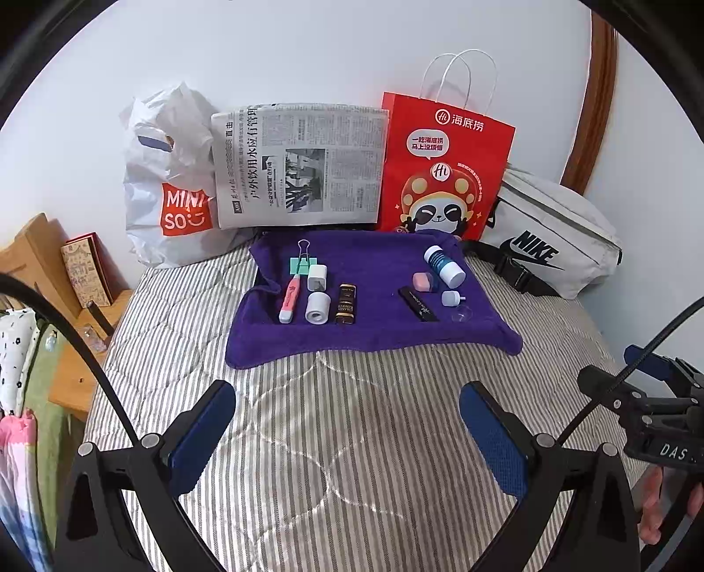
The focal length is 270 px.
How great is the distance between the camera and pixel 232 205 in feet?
1.054

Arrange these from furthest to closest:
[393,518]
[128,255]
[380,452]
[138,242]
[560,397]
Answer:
[128,255] → [138,242] → [560,397] → [380,452] → [393,518]

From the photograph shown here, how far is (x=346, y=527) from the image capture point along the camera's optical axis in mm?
186

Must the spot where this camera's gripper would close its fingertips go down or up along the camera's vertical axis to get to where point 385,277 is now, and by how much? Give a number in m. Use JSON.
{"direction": "up", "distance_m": 0.078}

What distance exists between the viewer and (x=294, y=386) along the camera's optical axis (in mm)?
290

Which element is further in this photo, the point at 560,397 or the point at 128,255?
the point at 128,255

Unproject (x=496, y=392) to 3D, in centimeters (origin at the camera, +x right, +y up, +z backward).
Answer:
(19.2, -11.1, -29.4)

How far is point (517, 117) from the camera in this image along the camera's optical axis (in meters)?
0.393

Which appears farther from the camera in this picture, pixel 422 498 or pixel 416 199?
pixel 416 199

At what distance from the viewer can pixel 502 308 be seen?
0.402 m

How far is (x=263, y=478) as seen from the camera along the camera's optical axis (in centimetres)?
21.4

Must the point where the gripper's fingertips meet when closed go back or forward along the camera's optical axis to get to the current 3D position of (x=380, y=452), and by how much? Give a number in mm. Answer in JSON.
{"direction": "forward", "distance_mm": 112}

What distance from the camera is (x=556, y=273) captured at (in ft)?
1.350

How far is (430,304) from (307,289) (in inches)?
7.14

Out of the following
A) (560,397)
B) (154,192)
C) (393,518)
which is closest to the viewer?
(393,518)

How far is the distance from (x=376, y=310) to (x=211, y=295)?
0.248m

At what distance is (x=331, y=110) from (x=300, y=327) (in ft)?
1.028

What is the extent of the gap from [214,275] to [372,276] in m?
0.258

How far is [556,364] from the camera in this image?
322 millimetres

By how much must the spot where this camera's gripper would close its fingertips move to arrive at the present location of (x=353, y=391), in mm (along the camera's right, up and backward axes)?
(9, -62, -161)

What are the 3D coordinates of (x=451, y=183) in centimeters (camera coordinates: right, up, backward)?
(18.2, 21.0, -40.6)

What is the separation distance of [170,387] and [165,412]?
33 mm

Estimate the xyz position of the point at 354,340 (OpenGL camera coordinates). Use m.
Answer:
(0.010, -0.042, -0.315)

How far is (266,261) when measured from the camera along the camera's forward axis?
382 mm

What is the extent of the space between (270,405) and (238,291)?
0.631ft

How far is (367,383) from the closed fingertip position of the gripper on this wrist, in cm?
17.8

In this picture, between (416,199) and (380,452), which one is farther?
(416,199)
